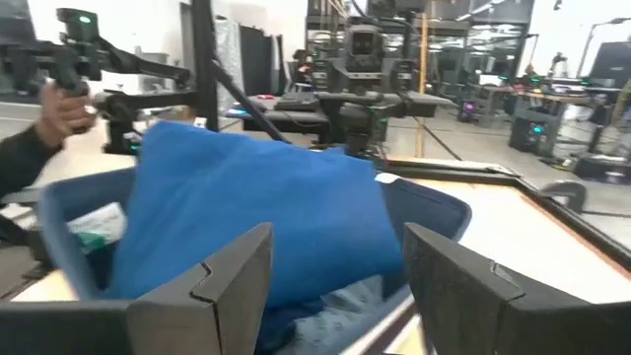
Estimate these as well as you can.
Is the spot at (593, 15) less than 3 m out from the lens?
(A) No (B) Yes
(A)
What is the distance between the camera and the spot at (69, 79)?
(A) 1.19 m (B) 0.64 m
(B)
Compute the depth of the spot at (201, 20) in camera coordinates.
(A) 0.68 m (B) 0.39 m (C) 0.22 m
(A)
How far back from the lens is the spot at (204, 244)?
(A) 0.32 m (B) 0.18 m
(B)
depth from camera for the spot at (176, 122)
(A) 0.25 m (B) 0.52 m
(A)
How distant is the spot at (69, 79) from the spot at (235, 305)?
(A) 1.87 m (B) 1.21 m (C) 0.79 m
(C)
